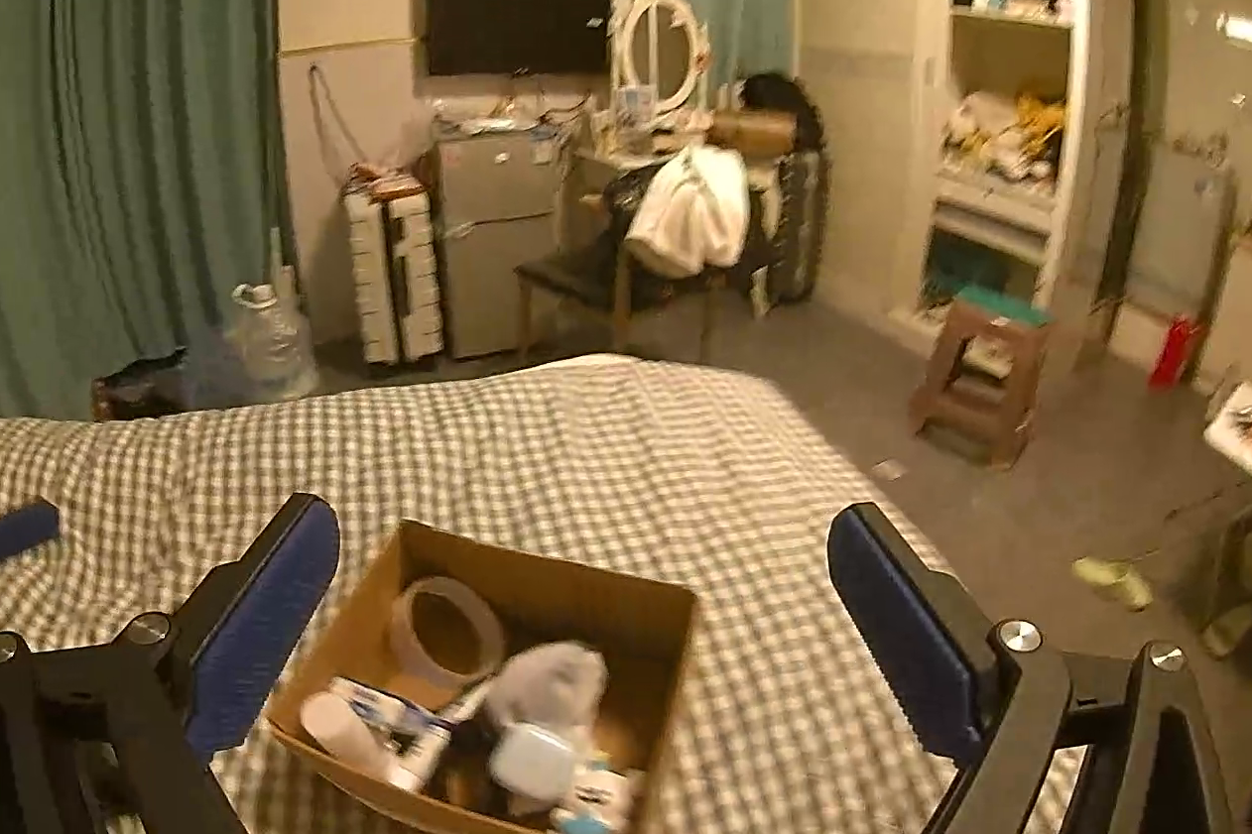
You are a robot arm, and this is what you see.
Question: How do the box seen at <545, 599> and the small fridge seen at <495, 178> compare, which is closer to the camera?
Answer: box

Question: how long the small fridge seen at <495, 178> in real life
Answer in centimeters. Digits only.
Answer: 79.5

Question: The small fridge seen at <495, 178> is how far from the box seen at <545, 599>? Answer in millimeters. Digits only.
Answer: 1812

